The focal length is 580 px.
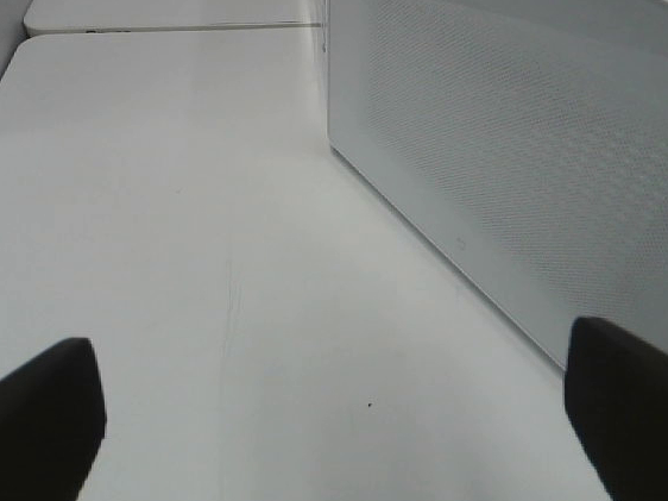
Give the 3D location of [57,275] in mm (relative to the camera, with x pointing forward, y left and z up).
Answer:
(465, 216, -19)

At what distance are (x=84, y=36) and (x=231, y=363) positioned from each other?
479mm

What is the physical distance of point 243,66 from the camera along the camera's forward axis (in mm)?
648

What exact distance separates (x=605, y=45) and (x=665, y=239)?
0.097 meters

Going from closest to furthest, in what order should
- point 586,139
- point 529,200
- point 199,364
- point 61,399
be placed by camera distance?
point 61,399
point 586,139
point 529,200
point 199,364

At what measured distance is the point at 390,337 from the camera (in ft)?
1.409

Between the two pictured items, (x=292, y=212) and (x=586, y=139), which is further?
(x=292, y=212)

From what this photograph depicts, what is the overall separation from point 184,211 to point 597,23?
0.357m

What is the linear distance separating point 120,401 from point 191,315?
0.076m

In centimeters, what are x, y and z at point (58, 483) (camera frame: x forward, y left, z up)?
(10.6, 4.8, -4.1)

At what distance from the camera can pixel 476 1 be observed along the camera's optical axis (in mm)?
316

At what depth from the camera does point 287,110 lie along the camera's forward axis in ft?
1.960

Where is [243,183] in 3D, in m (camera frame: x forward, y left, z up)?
(0.530, 0.083, 0.060)

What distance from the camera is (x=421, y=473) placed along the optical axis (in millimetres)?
369

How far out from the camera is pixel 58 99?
2.000 ft

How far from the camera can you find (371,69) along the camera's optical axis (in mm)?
430

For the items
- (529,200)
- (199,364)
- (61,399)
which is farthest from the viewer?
(199,364)

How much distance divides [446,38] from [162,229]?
0.280 metres

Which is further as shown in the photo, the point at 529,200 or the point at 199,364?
the point at 199,364

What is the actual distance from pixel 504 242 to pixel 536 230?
0.113 ft

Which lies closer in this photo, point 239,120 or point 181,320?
point 181,320

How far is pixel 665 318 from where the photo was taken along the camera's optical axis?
30.6cm

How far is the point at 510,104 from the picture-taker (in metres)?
0.329
